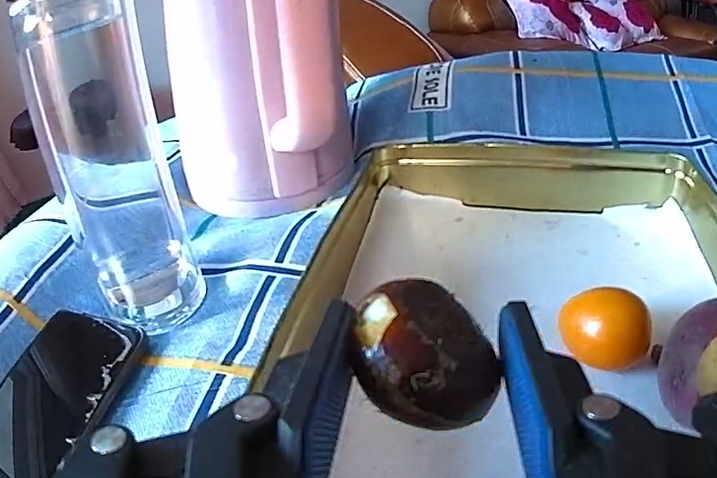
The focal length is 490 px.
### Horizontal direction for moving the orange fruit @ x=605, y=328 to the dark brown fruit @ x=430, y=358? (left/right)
Left.

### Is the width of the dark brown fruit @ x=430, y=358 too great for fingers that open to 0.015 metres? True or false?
True.

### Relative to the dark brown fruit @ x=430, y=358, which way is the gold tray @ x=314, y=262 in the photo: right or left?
Left.

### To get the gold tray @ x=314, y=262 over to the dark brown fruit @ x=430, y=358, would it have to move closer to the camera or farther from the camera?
Closer.

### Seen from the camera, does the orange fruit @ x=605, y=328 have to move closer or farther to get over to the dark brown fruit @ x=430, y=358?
Closer.

